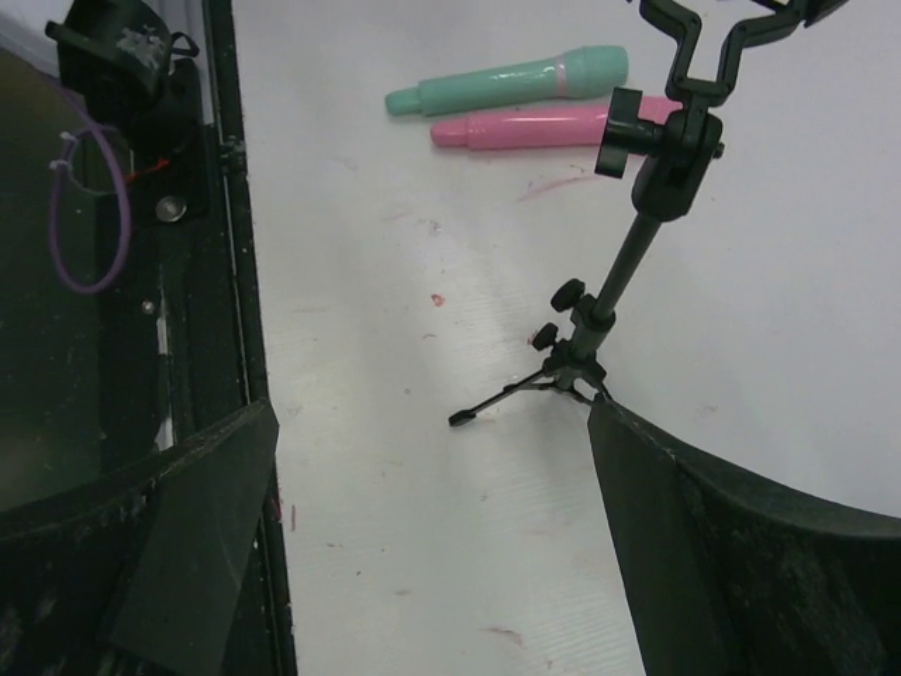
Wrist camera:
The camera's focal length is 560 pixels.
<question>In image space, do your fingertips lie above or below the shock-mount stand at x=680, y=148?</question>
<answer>below</answer>
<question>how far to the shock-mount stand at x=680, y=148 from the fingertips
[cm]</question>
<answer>10.9 centimeters</answer>
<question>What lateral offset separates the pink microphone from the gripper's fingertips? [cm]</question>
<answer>right by 10.7 centimeters</answer>
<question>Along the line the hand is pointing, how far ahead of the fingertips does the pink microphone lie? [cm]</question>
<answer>40.7 centimeters</answer>
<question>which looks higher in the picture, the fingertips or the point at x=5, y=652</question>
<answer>the fingertips</answer>
